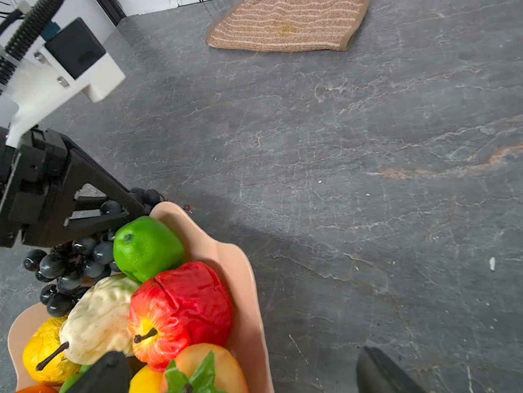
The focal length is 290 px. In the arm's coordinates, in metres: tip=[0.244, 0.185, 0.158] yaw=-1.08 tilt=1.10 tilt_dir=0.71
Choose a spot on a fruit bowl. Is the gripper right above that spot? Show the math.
Fruit bowl: at (223, 256)
Where the gripper would land: (317, 383)
Error right in the image ≈ -0.047 m
Error up in the image ≈ 0.076 m
Image right, in the arm's axes = (cos(yaw), sin(yaw)) = (cos(-1.08), sin(-1.08)) = (0.471, -0.882)
Image up, in the arm's axes = (-sin(yaw), cos(yaw)) = (0.882, 0.471)
Move = error right · image right + error up · image up = -0.047 · (0.471, -0.882) + 0.076 · (0.882, 0.471) = (0.045, 0.077) m
Target = tip + move = (0.244, 0.185) + (0.045, 0.077) = (0.289, 0.262) m
Length of the move = √(0.045² + 0.077²) = 0.089 m
Lined up (within 0.02 m)? 0.089 ≥ 0.02, so no
